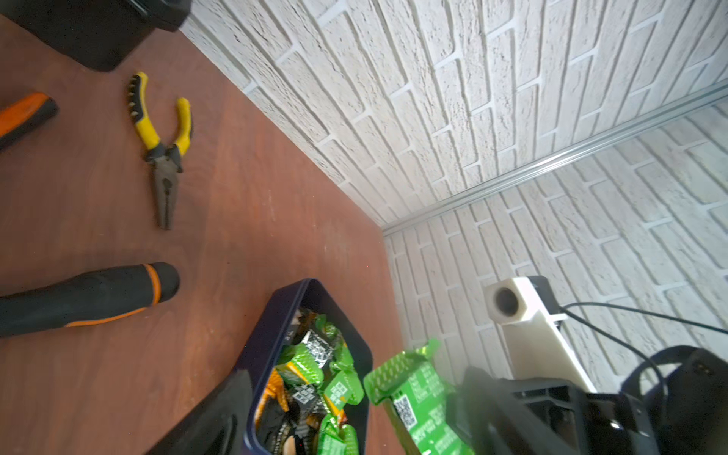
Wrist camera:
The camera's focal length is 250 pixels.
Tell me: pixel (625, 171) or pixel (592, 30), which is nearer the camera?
pixel (592, 30)
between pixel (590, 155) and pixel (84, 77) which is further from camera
pixel (590, 155)
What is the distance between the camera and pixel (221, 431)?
0.074 m
